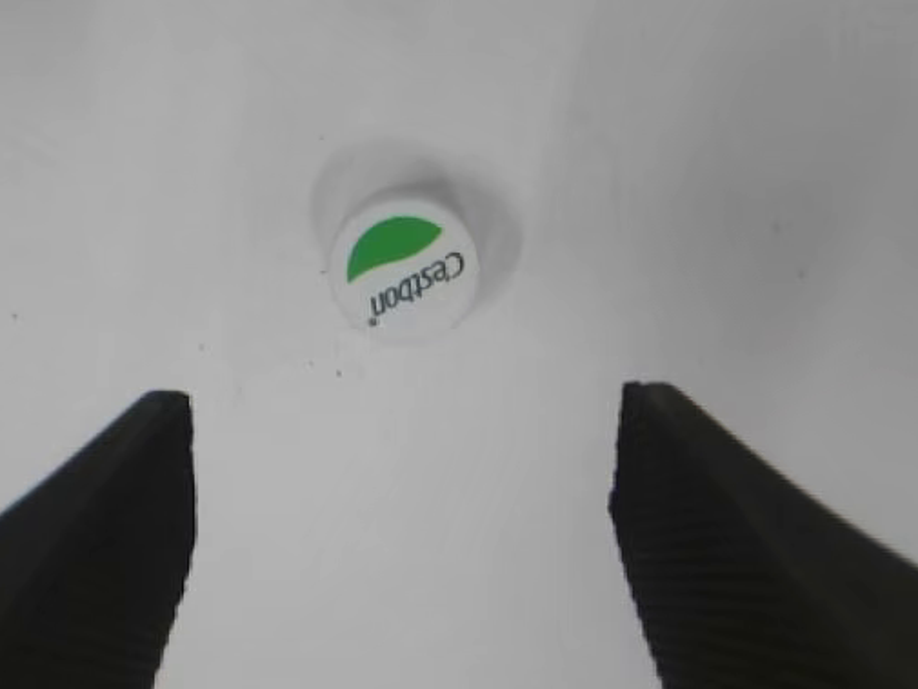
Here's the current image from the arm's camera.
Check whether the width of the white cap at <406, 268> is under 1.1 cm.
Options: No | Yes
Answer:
No
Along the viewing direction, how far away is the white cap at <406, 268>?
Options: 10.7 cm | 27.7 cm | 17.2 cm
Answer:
17.2 cm
